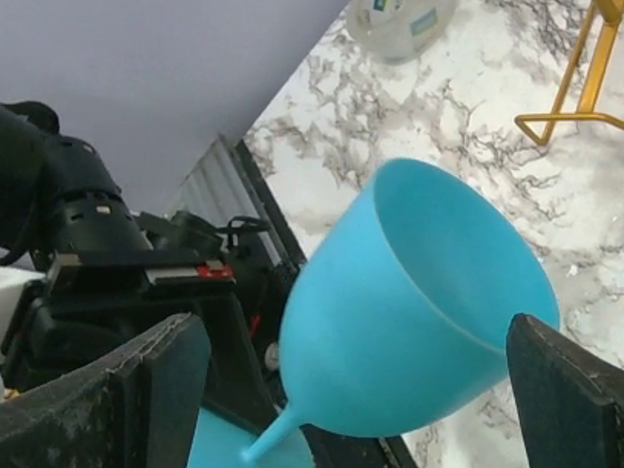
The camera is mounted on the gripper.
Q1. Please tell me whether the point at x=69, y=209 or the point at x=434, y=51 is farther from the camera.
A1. The point at x=434, y=51

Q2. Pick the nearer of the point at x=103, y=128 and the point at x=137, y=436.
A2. The point at x=137, y=436

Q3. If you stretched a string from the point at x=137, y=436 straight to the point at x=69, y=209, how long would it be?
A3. Around 24.1 centimetres

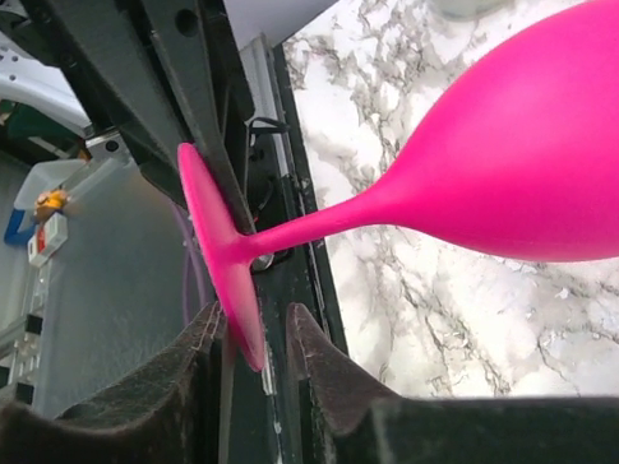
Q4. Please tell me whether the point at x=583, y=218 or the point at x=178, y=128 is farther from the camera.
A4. The point at x=178, y=128

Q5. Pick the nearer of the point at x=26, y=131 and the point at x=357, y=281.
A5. The point at x=357, y=281

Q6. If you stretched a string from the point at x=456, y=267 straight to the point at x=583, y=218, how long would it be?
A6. Around 29.1 centimetres

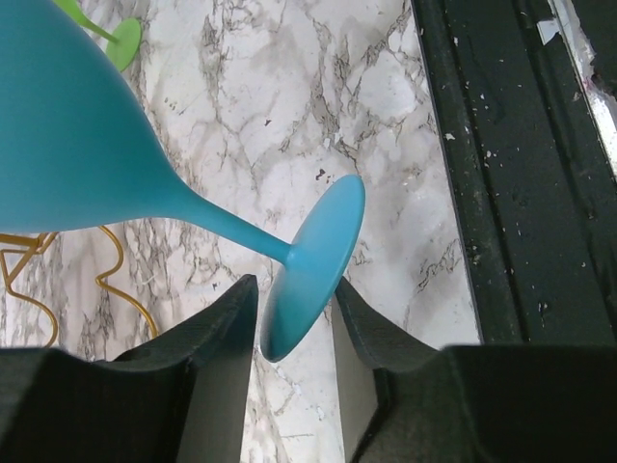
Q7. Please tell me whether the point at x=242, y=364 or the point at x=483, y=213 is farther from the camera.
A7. The point at x=483, y=213

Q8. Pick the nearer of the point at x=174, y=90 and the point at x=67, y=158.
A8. The point at x=67, y=158

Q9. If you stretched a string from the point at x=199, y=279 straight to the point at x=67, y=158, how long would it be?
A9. Around 25.8 centimetres

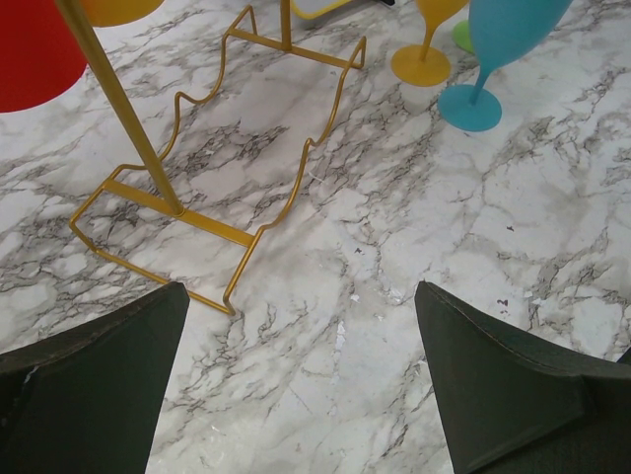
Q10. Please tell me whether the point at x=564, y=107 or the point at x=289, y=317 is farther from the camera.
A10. The point at x=564, y=107

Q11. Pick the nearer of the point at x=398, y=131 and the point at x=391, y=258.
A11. The point at x=391, y=258

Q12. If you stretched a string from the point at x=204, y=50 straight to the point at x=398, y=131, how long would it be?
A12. Around 27.5 centimetres

